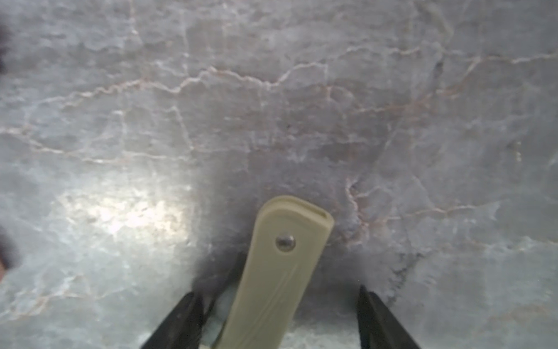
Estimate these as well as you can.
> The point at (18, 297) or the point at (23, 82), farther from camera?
point at (18, 297)
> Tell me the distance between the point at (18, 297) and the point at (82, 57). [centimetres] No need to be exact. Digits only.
8
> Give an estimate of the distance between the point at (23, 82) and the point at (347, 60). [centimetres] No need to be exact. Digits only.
9
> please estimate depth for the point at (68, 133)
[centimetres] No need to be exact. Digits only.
8
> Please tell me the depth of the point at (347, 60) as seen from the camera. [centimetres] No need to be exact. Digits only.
7
